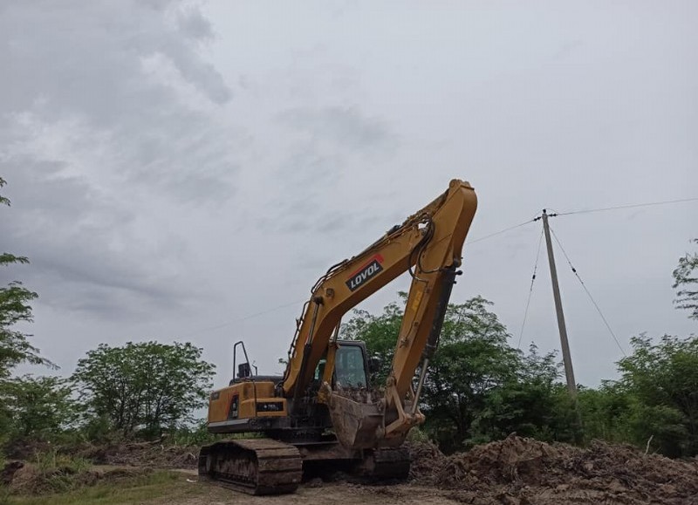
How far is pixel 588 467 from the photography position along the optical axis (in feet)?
28.9

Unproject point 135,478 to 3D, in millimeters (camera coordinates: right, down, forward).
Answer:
(-4333, 4589, 12133)

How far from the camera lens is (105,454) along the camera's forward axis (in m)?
18.5

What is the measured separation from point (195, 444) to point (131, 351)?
17.2 feet

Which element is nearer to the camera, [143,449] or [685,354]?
[685,354]

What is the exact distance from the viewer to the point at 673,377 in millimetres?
12453

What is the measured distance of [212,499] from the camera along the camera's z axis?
31.2 feet

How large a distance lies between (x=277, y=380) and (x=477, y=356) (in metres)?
6.52

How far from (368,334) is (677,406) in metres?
9.09

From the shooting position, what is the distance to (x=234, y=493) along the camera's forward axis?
10102 mm

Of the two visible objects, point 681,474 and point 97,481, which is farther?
point 97,481

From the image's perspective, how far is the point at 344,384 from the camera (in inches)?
436

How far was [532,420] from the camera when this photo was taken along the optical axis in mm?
14719

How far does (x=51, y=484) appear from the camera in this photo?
11414 mm

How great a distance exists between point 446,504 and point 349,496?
1.70m

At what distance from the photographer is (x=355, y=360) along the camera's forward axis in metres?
11.5

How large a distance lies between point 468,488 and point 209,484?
16.7 feet

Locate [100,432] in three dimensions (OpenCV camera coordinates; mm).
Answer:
(-9505, 6882, 22875)

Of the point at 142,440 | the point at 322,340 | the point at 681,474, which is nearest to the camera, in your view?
the point at 681,474

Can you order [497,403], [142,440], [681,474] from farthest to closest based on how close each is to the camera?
[142,440], [497,403], [681,474]

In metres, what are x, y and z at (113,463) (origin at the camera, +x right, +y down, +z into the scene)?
(-6.86, 6.16, 17.44)

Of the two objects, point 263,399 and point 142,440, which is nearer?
point 263,399

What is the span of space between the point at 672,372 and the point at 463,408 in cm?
543
